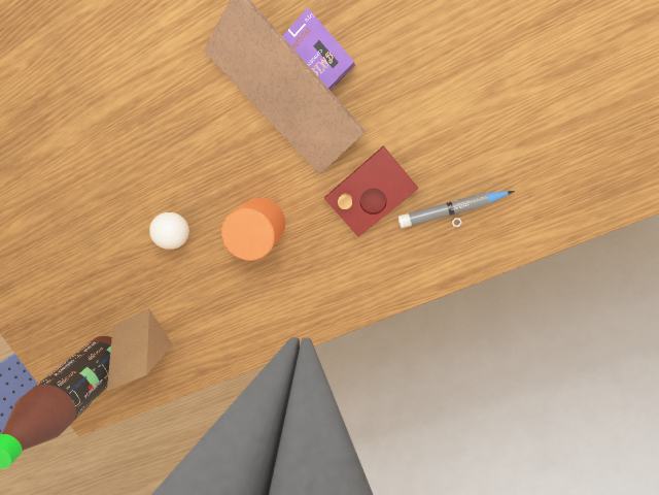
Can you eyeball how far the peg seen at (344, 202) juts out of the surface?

1.1 centimetres

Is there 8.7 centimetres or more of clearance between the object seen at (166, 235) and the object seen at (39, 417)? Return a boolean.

True

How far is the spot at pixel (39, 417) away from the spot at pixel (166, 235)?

22.5 centimetres

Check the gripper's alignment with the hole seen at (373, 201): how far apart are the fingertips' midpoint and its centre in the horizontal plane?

3.0 centimetres

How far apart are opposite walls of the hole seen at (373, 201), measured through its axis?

2.9 centimetres

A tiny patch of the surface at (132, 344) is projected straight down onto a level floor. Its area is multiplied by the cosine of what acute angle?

49°

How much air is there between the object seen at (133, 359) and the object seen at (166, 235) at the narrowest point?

10.4 centimetres

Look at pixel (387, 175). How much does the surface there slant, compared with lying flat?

0°

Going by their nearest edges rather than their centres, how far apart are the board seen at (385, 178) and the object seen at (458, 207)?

1.1 centimetres

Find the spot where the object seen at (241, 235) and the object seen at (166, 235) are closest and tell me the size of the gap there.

5.5 centimetres

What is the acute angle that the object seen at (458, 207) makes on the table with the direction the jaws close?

18°

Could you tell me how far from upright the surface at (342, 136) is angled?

63°

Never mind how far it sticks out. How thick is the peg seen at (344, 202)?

1.6 centimetres

